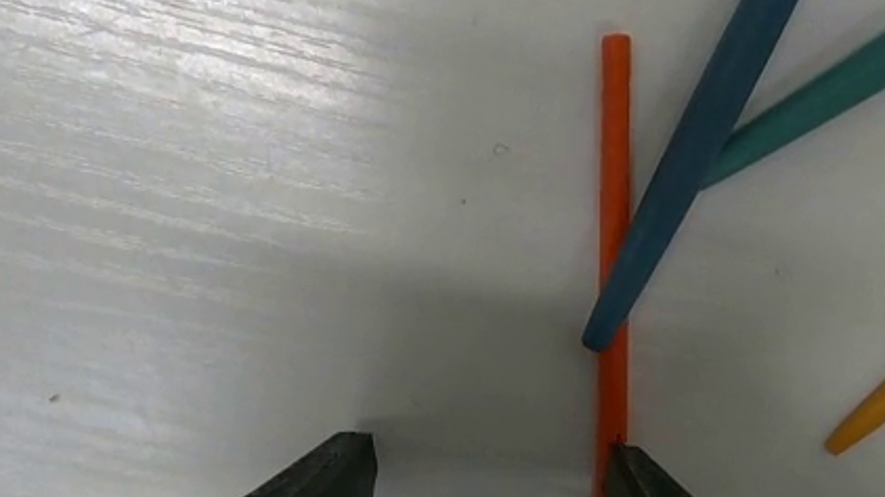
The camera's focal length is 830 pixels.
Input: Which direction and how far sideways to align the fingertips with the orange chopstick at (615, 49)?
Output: 0.022 meters right
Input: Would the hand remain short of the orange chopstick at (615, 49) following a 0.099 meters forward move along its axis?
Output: no
